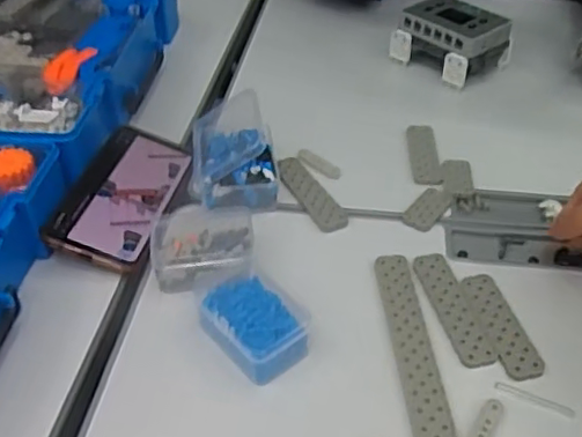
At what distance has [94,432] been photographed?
1.364 ft

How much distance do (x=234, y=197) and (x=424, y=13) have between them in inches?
13.13

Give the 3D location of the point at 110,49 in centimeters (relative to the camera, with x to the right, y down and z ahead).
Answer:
(-17.3, -16.3, 65.4)

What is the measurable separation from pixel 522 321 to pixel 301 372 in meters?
0.16

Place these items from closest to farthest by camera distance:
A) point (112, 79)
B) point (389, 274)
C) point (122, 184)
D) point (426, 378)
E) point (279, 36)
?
point (426, 378) < point (389, 274) < point (122, 184) < point (112, 79) < point (279, 36)

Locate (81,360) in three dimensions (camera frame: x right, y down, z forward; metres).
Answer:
(-0.137, 0.092, 0.453)

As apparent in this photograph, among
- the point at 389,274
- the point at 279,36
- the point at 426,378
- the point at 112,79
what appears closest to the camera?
the point at 426,378

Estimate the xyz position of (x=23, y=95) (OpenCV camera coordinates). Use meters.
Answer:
(-0.236, -0.109, 0.606)

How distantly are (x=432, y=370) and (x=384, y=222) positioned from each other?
0.472 feet

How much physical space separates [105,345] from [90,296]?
0.05 meters

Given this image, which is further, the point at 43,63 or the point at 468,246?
the point at 43,63

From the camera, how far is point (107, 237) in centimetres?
51.5

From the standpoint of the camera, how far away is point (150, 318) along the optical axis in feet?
1.58

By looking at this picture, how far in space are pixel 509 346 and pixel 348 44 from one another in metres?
0.46

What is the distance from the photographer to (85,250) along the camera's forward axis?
500mm

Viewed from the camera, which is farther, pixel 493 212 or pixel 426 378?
pixel 493 212

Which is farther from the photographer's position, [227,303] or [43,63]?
[43,63]

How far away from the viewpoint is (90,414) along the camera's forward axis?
0.42m

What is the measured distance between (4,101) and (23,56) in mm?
63

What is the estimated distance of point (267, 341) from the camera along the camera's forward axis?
1.429 feet

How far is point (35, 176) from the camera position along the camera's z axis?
1.643 ft

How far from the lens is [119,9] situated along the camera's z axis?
73.0cm

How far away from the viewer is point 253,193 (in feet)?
1.81
